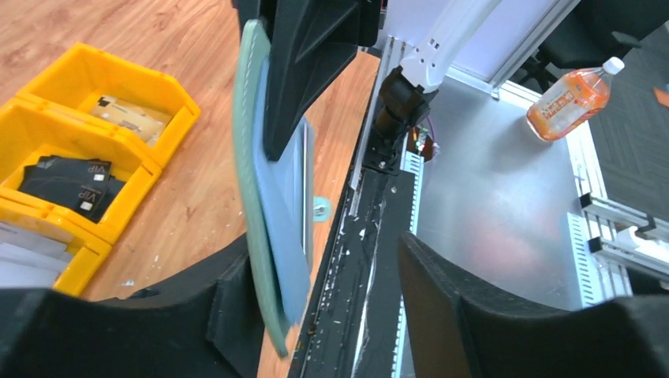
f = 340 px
gripper aperture needed for the orange bottle? ~10.4 cm
how far away is the orange bottle from the camera in this shot ~70.3 cm
